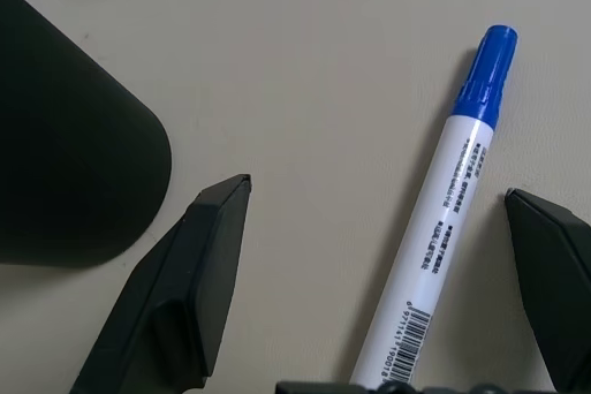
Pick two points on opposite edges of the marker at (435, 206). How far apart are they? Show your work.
Real span ≈ 1.2 cm
Edge pixels: (417, 200), (464, 217)
Apparent span = √((464 - 417)² + (217 - 200)²) = 50 px
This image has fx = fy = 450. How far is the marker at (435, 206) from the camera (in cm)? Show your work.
Depth = focal length × real span / apparent span = 450 × 1.2 / 50 = 10.8 cm
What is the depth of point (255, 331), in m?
0.12
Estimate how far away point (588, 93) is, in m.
0.12
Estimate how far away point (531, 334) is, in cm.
10.8
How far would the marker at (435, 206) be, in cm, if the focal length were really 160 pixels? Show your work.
Depth = focal length × real span / apparent span = 160 × 1.2 / 50 = 3.8 cm
